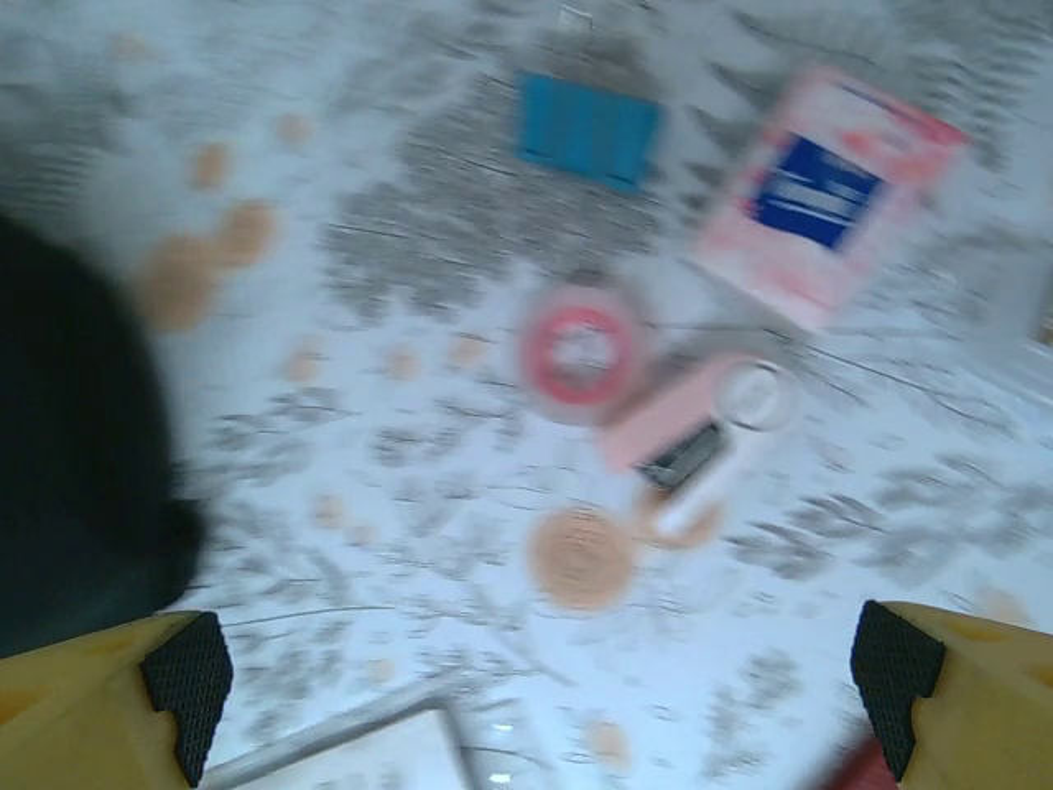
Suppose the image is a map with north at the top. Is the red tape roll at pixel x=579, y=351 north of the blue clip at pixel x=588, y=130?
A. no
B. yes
A
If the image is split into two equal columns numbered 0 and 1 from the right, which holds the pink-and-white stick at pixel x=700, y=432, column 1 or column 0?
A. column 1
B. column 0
B
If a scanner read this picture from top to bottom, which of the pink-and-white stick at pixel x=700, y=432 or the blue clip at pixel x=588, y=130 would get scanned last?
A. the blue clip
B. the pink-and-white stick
B
